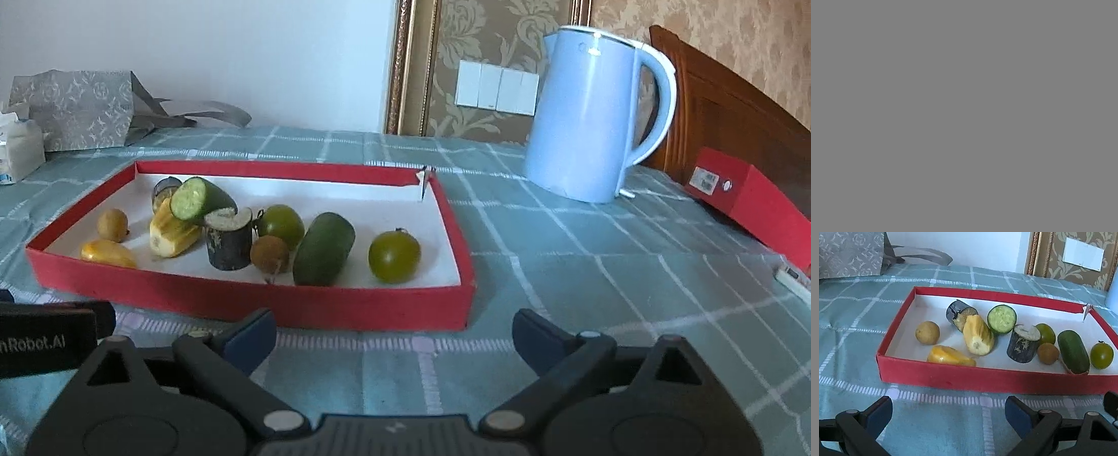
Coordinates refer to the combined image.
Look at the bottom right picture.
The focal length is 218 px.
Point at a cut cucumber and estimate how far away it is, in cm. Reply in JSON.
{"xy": [1001, 319], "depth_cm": 23.8}
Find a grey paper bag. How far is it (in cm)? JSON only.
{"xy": [841, 253], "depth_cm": 43.4}
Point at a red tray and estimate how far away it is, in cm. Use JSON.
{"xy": [980, 379], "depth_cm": 19.4}
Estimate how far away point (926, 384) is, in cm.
20.4
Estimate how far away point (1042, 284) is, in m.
0.54
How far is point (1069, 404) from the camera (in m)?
0.20
